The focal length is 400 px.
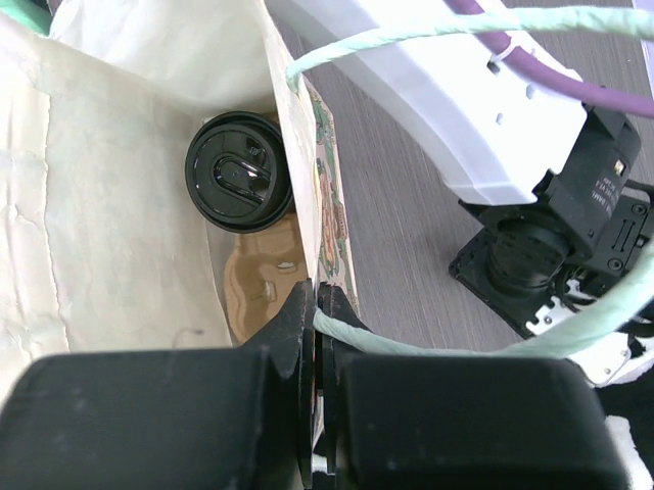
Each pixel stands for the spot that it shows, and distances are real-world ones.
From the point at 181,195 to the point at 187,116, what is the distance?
0.06 m

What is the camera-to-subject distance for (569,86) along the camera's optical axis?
0.17 m

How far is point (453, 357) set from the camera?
1.36 inches

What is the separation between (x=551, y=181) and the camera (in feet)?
0.59

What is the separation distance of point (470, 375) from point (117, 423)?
29 mm

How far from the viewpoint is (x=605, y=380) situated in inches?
12.71

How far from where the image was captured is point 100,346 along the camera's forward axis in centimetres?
22.3

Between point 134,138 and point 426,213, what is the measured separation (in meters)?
0.31

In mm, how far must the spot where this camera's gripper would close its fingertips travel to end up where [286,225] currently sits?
210

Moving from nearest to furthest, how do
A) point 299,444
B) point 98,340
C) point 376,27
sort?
point 299,444
point 376,27
point 98,340

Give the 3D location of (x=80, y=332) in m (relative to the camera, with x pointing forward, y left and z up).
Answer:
(0.211, 0.132, -0.047)

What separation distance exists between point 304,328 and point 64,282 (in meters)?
0.17

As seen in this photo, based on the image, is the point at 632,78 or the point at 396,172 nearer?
the point at 396,172

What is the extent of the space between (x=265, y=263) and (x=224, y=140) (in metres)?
0.12

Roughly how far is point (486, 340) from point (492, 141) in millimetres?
371

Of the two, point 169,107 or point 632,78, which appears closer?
point 169,107

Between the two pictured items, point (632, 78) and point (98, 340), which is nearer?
point (98, 340)

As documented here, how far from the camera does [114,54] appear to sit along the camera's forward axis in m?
0.23

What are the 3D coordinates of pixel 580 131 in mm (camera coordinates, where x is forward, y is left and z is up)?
(190, -121, 54)

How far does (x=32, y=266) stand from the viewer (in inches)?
7.50

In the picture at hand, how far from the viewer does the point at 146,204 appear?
273 millimetres

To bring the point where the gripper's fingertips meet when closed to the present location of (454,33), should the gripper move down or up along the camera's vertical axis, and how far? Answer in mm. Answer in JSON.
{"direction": "up", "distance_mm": 94}

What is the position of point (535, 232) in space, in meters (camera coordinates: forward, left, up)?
(0.201, -0.105, 0.006)

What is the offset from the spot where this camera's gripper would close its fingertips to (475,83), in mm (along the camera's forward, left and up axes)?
(8, -61, 82)

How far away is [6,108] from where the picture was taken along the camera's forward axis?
186mm

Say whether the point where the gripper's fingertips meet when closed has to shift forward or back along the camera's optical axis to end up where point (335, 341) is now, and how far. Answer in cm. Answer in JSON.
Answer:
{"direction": "back", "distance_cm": 5.9}

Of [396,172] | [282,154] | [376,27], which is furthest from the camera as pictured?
[396,172]
